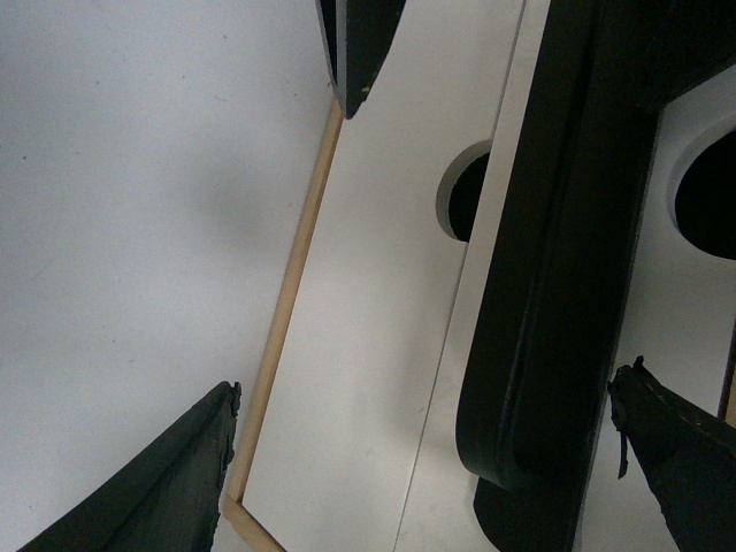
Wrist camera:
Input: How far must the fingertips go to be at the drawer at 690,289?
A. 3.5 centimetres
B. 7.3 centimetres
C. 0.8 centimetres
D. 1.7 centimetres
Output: B
